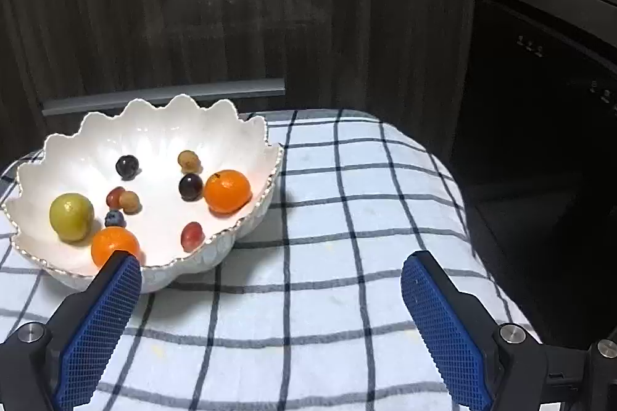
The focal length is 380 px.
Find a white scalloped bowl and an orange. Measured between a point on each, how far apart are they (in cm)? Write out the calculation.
White scalloped bowl: at (79, 163), depth ≈ 41.9 cm
Orange: at (226, 189), depth ≈ 36.0 cm
Difference across the image ≈ 19.1 cm
Depth difference = 41.9 - 36.0 = 5.9 cm
Distance = √(difference across the image² + depth difference²) = √(19.1² + 5.9²) = 20.0 cm
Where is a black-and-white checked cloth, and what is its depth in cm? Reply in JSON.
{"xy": [274, 386], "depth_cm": 22.6}
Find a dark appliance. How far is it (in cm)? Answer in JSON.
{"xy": [596, 124], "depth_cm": 36.8}
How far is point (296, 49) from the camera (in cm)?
75.4
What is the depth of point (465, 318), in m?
0.075
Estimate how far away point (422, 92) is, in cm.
81.1
